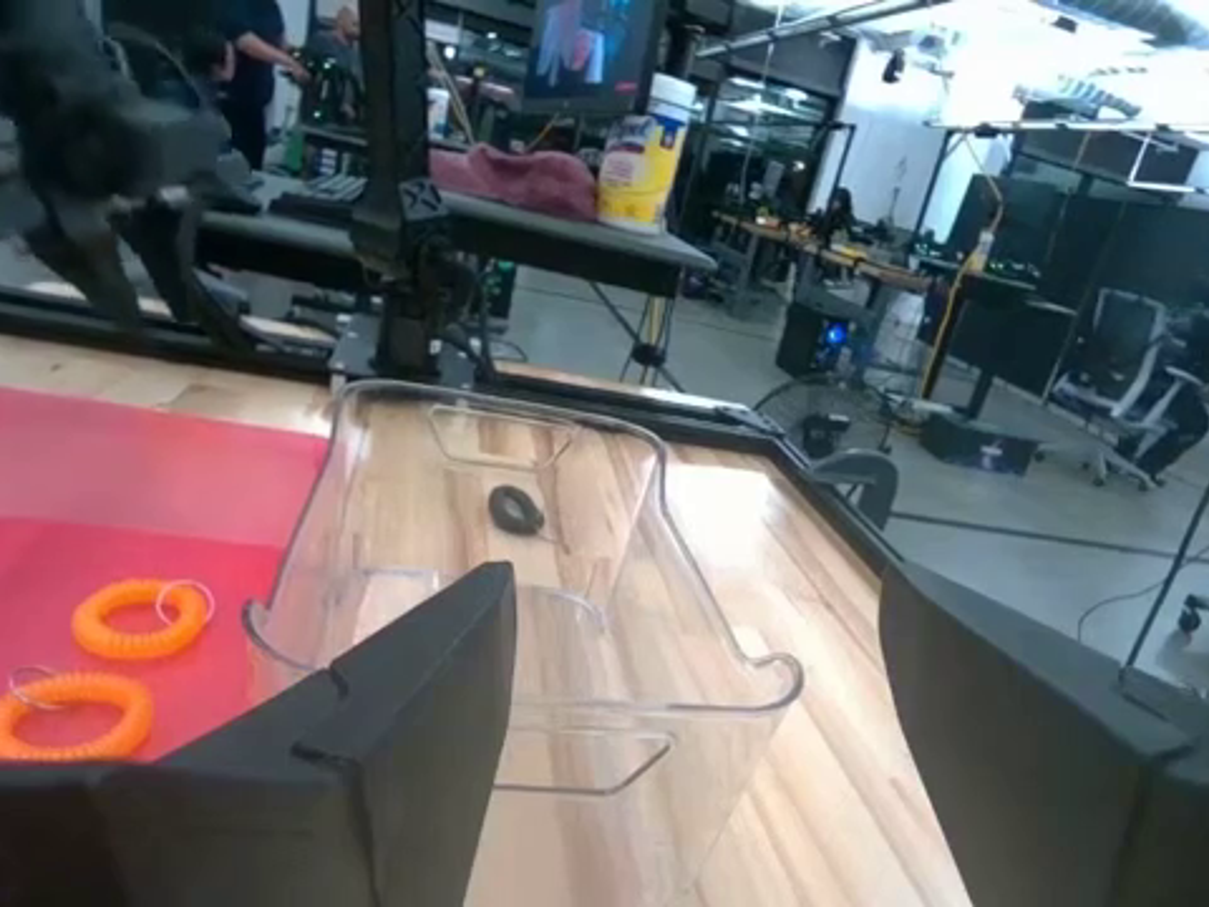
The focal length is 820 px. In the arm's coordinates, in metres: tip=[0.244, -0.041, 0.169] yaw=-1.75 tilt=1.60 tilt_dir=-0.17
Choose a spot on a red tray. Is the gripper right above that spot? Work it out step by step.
Red tray: at (34, 527)
Going straight down, the gripper lands: below the image
Offset right in the image ≈ -0.275 m
Offset up in the image ≈ 0.278 m
Image right, in the arm's axes = (cos(yaw), sin(yaw)) = (cos(-1.75), sin(-1.75)) = (-0.178, -0.984)
Image up, in the arm's axes = (-sin(yaw), cos(yaw)) = (0.984, -0.178)
Move = offset right × image right + offset up × image up = -0.275 × (-0.178, -0.984) + 0.278 × (0.984, -0.178) = (0.323, 0.221) m
Target = tip + move = (0.244, -0.041) + (0.323, 0.221) = (0.567, 0.180) m
Distance to move = √(0.323² + 0.221²) = 0.391 m
Lined up (within 0.02 m)? 0.391 ≥ 0.02, so no
